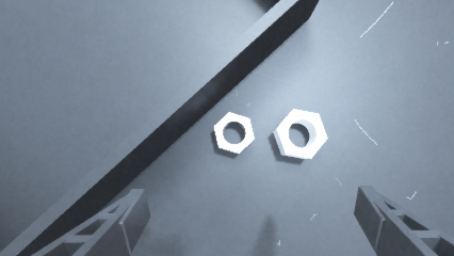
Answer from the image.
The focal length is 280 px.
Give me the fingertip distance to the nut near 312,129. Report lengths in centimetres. 10.6 cm
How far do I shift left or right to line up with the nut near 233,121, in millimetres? 12 mm left
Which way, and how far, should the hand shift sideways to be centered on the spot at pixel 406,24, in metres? 0.124 m right
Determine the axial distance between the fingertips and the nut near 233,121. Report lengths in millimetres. 92 mm
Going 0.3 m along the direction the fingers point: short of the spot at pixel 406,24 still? Nope
